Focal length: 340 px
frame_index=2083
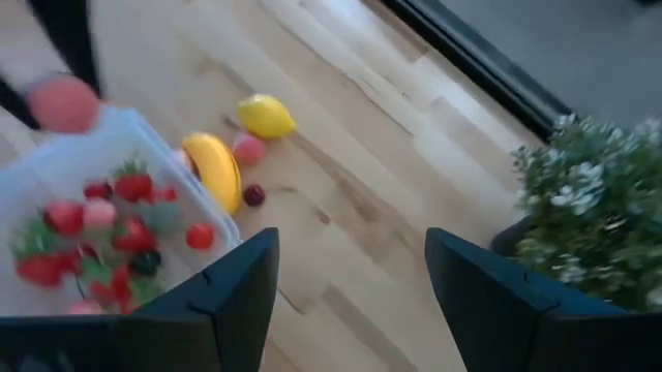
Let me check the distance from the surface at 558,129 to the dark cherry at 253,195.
26.6 cm.
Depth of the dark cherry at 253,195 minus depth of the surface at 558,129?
7.2 cm.
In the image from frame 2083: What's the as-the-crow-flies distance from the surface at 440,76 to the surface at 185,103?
31.7 cm.
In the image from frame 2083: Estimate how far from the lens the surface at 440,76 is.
44.1 cm.
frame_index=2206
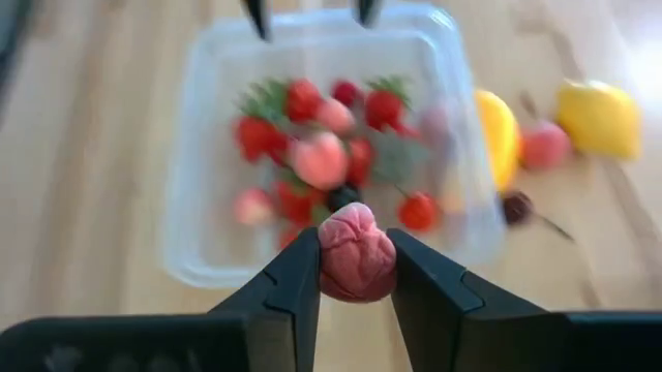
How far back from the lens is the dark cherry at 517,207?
21.3 cm.
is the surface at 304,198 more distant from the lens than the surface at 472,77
No.
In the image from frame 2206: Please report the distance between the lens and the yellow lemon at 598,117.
21.3 cm.
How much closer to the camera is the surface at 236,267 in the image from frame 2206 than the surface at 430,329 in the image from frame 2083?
10.1 cm.
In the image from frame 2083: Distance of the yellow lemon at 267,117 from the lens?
34.2 cm.
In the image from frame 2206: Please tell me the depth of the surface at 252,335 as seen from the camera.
3.5 cm.
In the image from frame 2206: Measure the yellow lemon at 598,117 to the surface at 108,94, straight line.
37.5 cm.
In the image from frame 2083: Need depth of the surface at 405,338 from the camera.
32.5 cm.
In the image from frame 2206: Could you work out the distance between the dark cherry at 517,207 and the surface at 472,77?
11.5 cm.
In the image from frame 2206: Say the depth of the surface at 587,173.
23.6 cm.
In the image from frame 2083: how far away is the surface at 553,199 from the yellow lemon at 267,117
25.5 cm.
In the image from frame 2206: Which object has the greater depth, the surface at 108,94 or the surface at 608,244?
The surface at 108,94.
